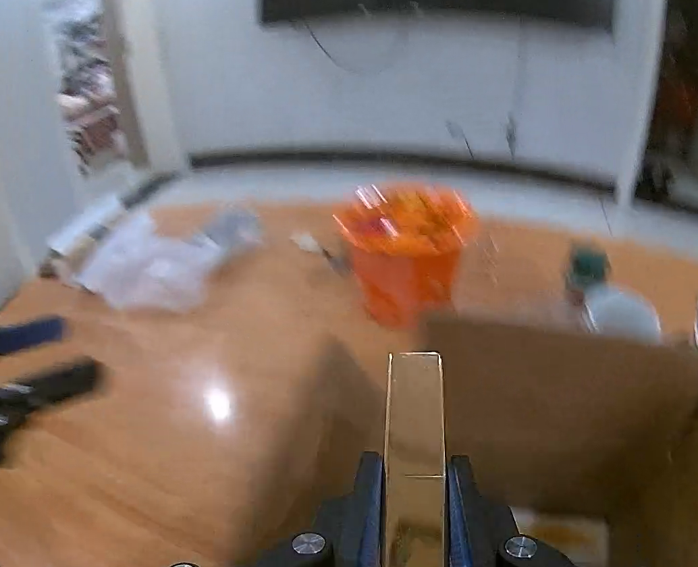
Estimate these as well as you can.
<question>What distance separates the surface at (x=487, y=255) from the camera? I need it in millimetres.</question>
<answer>536 mm</answer>
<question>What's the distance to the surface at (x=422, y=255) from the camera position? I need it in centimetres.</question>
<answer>37.5 cm</answer>
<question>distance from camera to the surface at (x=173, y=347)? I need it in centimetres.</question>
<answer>45.9 cm</answer>
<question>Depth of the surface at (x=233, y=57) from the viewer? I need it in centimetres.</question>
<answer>200.6 cm</answer>
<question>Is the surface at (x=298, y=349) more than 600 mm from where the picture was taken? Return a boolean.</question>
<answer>false</answer>
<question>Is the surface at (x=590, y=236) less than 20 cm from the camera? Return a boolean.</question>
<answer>false</answer>
